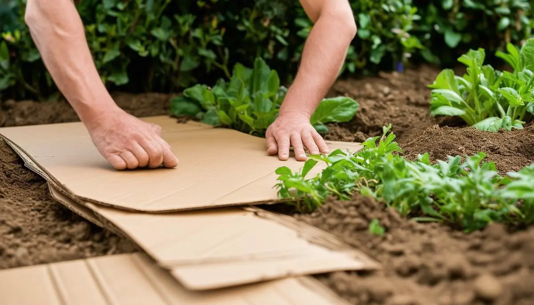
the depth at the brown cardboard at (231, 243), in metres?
1.146
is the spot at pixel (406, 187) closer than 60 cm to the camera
no
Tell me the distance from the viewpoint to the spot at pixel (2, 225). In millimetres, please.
1266
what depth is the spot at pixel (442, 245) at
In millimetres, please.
1116
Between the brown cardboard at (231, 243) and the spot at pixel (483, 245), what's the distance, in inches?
13.1
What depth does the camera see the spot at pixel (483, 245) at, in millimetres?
1100
